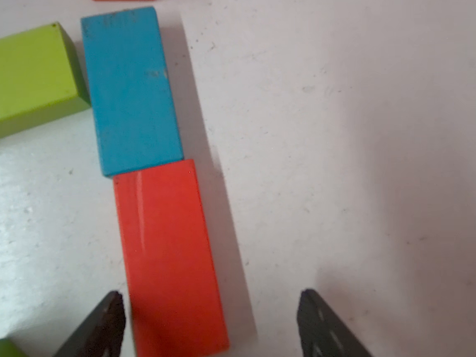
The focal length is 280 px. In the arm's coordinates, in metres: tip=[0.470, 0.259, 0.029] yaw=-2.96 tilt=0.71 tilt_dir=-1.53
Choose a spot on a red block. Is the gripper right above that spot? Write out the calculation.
Red block: at (171, 264)
Spot straight below the gripper: (216, 305)
Offset right in the image ~ -0.016 m
Offset up in the image ~ 0.013 m
Image right, in the arm's axes = (cos(yaw), sin(yaw)) = (cos(-2.96), sin(-2.96)) = (-0.984, -0.181)
Image up, in the arm's axes = (-sin(yaw), cos(yaw)) = (0.181, -0.984)
Move = offset right * image right + offset up * image up = -0.016 * (-0.984, -0.181) + 0.013 * (0.181, -0.984) = (0.018, -0.010) m
Goal = tip + move = (0.470, 0.259) + (0.018, -0.010) = (0.488, 0.249) m
Distance to move = sqrt(0.018**2 + (-0.010)**2) = 0.021 m
Lined up (within 0.02 m)? 0.021 >= 0.02, so no
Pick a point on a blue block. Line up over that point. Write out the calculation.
Blue block: at (132, 88)
Spot straight below the gripper: (216, 305)
Offset right in the image ~ -0.033 m
Offset up in the image ~ 0.071 m
Image right, in the arm's axes = (cos(yaw), sin(yaw)) = (cos(-2.96), sin(-2.96)) = (-0.984, -0.181)
Image up, in the arm's axes = (-sin(yaw), cos(yaw)) = (0.181, -0.984)
Move = offset right * image right + offset up * image up = -0.033 * (-0.984, -0.181) + 0.071 * (0.181, -0.984) = (0.045, -0.064) m
Goal = tip + move = (0.470, 0.259) + (0.045, -0.064) = (0.515, 0.195) m
Distance to move = sqrt(0.045**2 + (-0.064)**2) = 0.078 m
Already lined up (within 0.02 m)? 0.078 >= 0.02, so no
